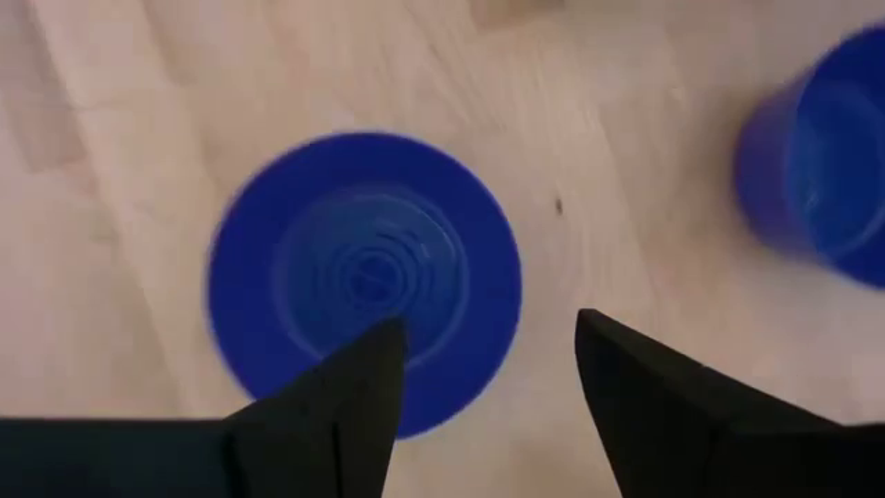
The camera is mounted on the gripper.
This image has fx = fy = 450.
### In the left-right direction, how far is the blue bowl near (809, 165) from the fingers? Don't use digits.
right eighteen centimetres

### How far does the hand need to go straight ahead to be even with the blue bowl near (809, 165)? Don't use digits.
fourteen centimetres

